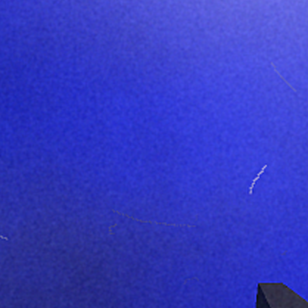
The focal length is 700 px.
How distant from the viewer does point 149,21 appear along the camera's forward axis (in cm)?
19.1

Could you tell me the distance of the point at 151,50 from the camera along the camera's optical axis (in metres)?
0.19

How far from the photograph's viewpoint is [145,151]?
0.676 feet

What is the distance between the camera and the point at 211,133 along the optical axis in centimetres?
20.6

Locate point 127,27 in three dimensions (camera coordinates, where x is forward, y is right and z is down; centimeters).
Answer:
(19.1, -0.7, -3.5)

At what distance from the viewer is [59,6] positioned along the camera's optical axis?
187 millimetres

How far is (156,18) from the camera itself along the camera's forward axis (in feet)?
0.63

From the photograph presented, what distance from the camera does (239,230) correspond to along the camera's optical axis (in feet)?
0.72

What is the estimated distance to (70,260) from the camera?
0.22 meters

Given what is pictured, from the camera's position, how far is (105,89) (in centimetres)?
19.7
